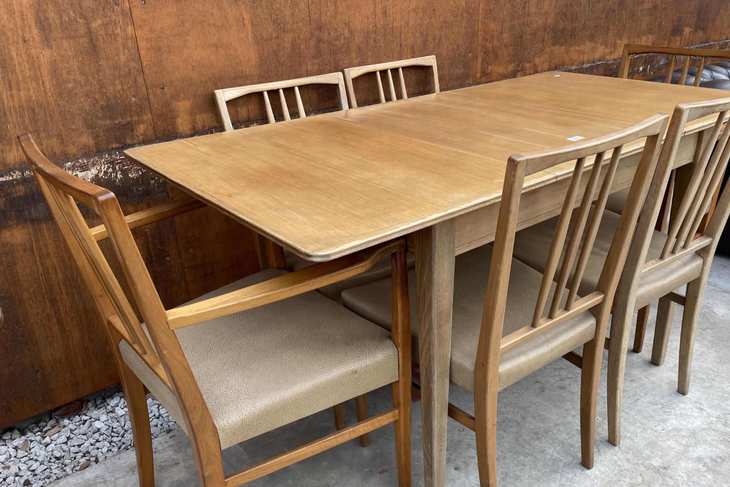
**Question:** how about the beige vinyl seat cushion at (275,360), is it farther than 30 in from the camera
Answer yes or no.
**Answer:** Yes

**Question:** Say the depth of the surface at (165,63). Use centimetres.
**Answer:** Looks like 210.8 cm.

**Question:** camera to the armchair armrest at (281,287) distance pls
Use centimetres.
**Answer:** It's 151.1 cm away.

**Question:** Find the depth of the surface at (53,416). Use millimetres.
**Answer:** About 2245 mm.

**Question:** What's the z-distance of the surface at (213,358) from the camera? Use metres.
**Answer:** 1.659 m or so.

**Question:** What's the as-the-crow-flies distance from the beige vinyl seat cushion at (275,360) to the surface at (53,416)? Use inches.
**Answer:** That's roughly 35.5 in.

